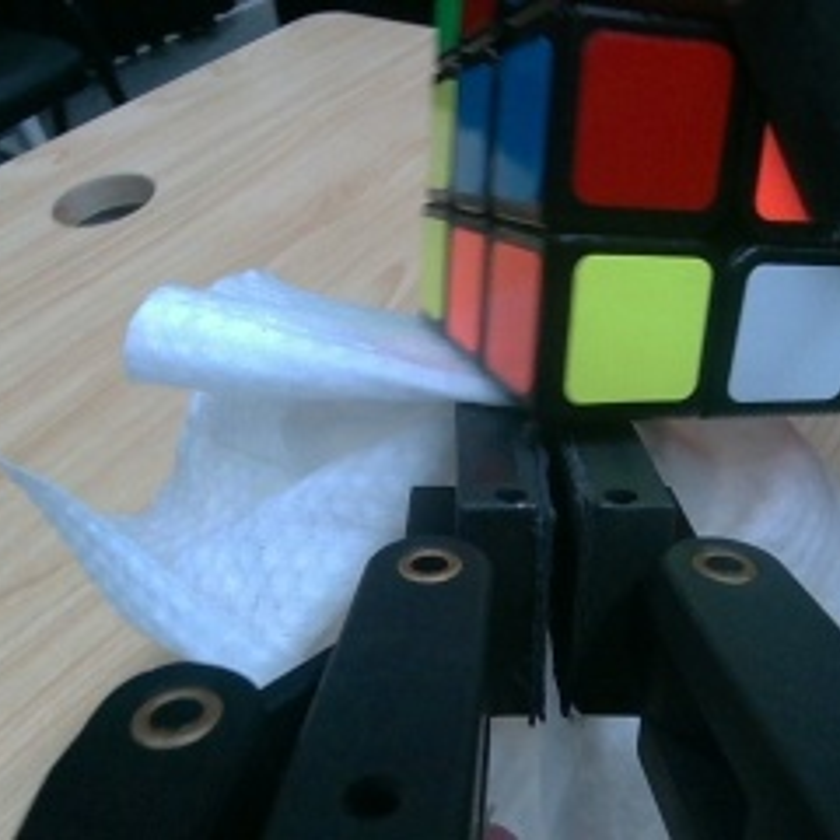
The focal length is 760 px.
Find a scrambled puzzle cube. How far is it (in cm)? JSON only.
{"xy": [645, 288], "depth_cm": 7.2}
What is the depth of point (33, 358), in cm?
28.5
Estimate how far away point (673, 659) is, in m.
0.071
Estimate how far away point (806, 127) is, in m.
0.067
